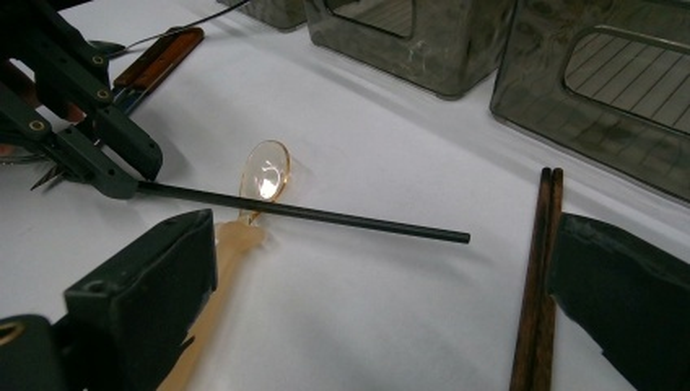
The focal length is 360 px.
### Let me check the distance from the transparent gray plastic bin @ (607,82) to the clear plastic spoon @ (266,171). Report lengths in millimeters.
209mm

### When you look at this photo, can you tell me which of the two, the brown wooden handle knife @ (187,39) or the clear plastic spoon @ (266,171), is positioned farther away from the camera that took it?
the brown wooden handle knife

